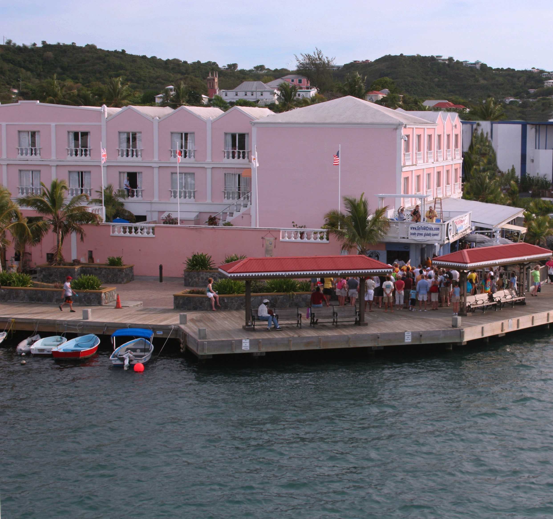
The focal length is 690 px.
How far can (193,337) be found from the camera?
85.9 ft

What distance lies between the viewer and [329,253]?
3478 cm

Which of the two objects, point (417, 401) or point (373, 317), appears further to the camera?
point (373, 317)

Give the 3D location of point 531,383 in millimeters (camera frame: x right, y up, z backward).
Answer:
(9012, -4404, -24453)

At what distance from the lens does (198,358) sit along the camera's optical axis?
26719mm

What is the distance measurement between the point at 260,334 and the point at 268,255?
9.75 m

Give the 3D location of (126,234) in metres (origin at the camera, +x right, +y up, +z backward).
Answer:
(-8.16, 1.34, -37.56)

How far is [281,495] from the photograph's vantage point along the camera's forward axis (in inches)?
679

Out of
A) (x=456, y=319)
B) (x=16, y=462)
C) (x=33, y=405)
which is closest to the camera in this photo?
(x=16, y=462)

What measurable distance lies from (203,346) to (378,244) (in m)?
12.7

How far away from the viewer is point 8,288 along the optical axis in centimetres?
3266

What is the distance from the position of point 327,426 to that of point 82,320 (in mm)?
12806

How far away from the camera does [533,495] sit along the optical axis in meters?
17.2

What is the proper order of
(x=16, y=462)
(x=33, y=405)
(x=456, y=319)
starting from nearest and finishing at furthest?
(x=16, y=462) < (x=33, y=405) < (x=456, y=319)

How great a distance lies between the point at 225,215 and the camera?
4362 centimetres

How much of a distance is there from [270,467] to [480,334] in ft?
42.1

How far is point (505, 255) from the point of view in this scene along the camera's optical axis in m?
30.2

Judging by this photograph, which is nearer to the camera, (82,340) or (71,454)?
(71,454)

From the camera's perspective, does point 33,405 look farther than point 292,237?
No

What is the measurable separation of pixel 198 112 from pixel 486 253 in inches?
913

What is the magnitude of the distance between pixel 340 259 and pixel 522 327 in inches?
339

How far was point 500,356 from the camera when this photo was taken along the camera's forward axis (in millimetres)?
27766

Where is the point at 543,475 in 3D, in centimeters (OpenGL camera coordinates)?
(704, -569, -1820)
